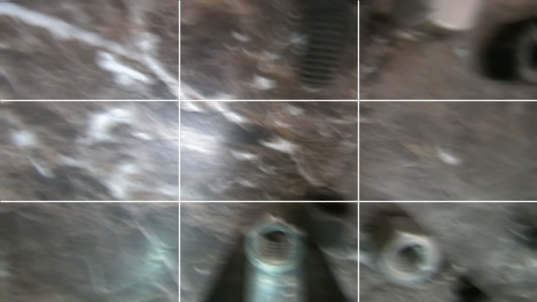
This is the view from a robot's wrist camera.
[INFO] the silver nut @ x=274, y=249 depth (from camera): 9cm
